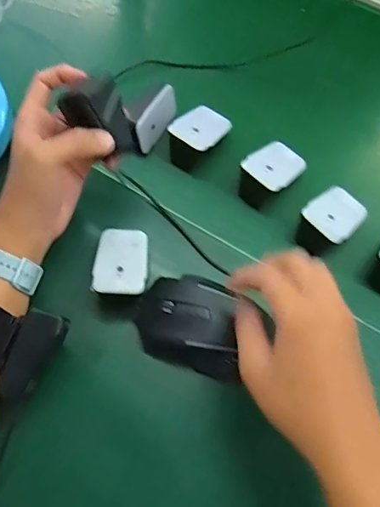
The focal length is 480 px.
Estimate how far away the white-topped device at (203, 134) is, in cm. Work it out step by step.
Endpoints: (219, 113), (171, 163)
True span: about 7.2 cm
Span in pixels = sqrt((219 - 171)^2 + (163 - 113)^2) = 69 px
Depth = focal length * true span / span in pixels = 480 * 7.2 / 69 = 50.1 cm
